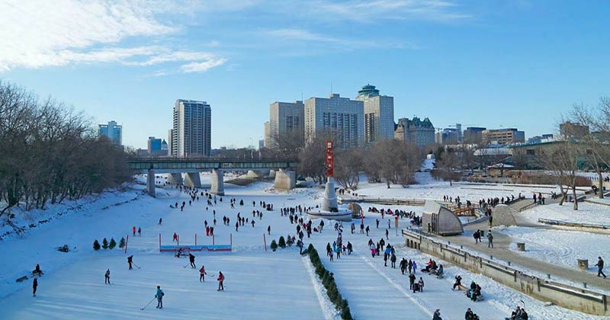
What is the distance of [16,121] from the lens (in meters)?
36.1

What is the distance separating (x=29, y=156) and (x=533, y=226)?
39.9 m

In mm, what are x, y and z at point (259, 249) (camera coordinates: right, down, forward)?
(-3196, 6312, 31734)

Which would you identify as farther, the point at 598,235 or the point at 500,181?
the point at 500,181

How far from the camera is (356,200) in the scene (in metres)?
61.3

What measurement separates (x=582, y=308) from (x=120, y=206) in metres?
49.7

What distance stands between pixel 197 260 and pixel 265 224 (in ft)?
53.1

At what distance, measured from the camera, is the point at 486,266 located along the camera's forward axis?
22.6 m

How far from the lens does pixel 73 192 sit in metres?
55.9

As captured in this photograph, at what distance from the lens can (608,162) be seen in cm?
3775

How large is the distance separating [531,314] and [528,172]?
6689 centimetres

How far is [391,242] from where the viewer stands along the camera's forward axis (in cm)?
3416

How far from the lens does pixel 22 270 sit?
2522 cm

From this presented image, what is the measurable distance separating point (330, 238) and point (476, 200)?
1113 inches

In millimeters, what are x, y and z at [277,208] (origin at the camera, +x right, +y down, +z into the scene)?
(-3583, 6409, 59625)

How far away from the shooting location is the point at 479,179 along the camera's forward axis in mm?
77438

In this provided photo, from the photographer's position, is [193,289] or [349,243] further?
[349,243]

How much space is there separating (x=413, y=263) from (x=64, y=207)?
38.5 meters

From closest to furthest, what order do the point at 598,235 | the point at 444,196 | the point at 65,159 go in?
the point at 598,235
the point at 65,159
the point at 444,196

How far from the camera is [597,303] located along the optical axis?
16.5 meters

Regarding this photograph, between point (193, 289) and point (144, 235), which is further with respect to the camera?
point (144, 235)

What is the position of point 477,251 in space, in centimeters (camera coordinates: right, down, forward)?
(961, 512, 2508)

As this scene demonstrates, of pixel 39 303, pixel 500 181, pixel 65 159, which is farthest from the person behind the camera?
pixel 500 181
